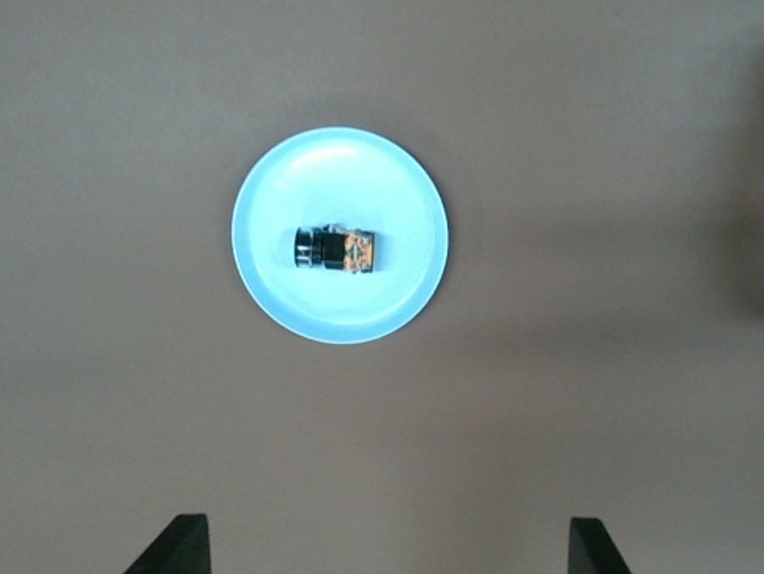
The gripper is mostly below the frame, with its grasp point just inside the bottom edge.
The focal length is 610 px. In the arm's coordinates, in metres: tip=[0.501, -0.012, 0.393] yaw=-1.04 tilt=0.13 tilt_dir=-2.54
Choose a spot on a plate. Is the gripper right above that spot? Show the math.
Plate: at (391, 188)
Spot straight below the gripper: (410, 293)
Gap right in the image ≈ -0.014 m
Gap up in the image ≈ 0.093 m
Image right, in the arm's axes = (cos(yaw), sin(yaw)) = (cos(-1.04), sin(-1.04)) = (0.506, -0.862)
Image up, in the arm's axes = (-sin(yaw), cos(yaw)) = (0.862, 0.506)
Move = gap right · image right + gap up · image up = -0.014 · (0.506, -0.862) + 0.093 · (0.862, 0.506) = (0.073, 0.059) m
Goal = tip + move = (0.501, -0.012) + (0.073, 0.059) = (0.574, 0.047) m
Distance to move = √(0.073² + 0.059²) = 0.094 m
Lined up (within 0.02 m)? 0.094 ≥ 0.02, so no
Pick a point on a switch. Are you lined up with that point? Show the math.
Switch: at (334, 249)
Spot straight below the gripper: (410, 293)
Gap right in the image ≈ -0.063 m
Gap up in the image ≈ 0.044 m
Image right, in the arm's axes = (cos(yaw), sin(yaw)) = (cos(-1.04), sin(-1.04)) = (0.506, -0.862)
Image up, in the arm's axes = (-sin(yaw), cos(yaw)) = (0.862, 0.506)
Move = gap right · image right + gap up · image up = -0.063 · (0.506, -0.862) + 0.044 · (0.862, 0.506) = (0.006, 0.077) m
Goal = tip + move = (0.501, -0.012) + (0.006, 0.077) = (0.507, 0.065) m
Distance to move = √(0.006² + 0.077²) = 0.077 m
Lined up (within 0.02 m)? 0.077 ≥ 0.02, so no
